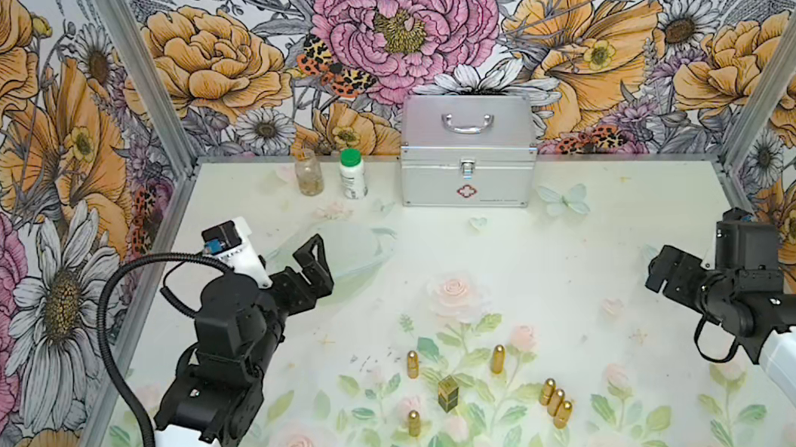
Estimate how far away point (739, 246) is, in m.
0.651
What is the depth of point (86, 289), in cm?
92.9
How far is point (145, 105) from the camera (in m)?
1.118
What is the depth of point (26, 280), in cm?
79.3
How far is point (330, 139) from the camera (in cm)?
124.0
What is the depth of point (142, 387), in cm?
91.7
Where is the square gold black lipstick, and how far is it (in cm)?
(447, 390), 84.0 cm
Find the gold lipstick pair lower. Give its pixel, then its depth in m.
(560, 411), 0.847 m
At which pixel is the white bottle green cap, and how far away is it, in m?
(351, 169), 1.118 m
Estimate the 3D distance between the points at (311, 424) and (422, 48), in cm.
68.0
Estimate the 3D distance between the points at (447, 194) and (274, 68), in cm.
41.1
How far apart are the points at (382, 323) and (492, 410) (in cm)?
24.8
